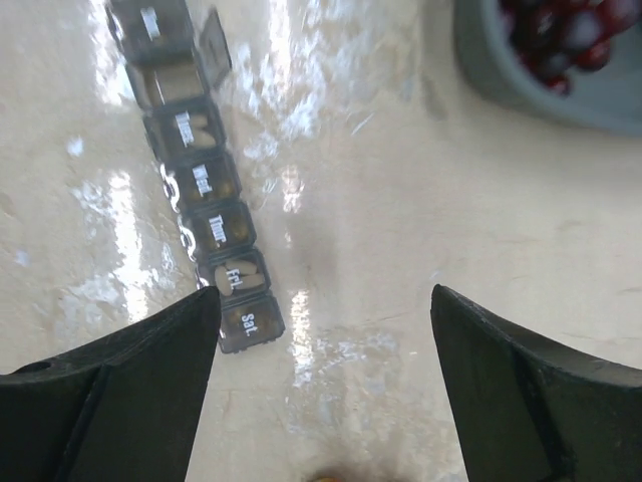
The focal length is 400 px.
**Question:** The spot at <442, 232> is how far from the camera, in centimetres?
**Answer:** 27.5 centimetres

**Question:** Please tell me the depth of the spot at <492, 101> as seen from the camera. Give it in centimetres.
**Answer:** 26.8 centimetres

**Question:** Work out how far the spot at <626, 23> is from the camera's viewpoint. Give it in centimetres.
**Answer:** 20.8 centimetres

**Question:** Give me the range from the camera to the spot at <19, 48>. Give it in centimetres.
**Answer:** 21.0 centimetres

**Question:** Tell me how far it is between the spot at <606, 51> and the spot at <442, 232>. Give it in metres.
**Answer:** 0.137 metres

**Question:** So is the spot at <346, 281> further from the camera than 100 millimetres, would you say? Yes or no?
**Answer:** yes

